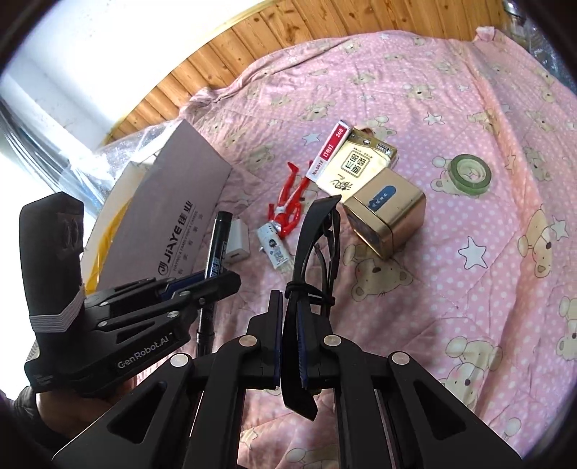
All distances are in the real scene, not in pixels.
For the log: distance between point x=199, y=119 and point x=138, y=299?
Straight line: 63.5 cm.
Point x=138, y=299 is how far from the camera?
It's roughly 14.2 cm from the lens.
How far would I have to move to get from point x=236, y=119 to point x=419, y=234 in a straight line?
Just about 46.9 cm.
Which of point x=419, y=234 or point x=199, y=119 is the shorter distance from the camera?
That's point x=419, y=234.
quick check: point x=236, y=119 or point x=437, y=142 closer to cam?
The closer one is point x=437, y=142.
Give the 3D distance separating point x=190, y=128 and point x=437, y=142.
Approximately 33.3 cm.
